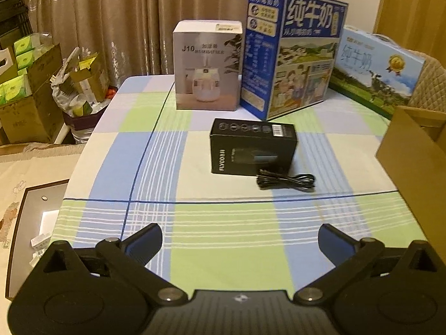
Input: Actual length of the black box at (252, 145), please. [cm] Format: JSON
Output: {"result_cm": 12.6}
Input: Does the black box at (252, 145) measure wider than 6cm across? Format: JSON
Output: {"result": true}
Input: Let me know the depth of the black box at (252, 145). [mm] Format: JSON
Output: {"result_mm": 344}
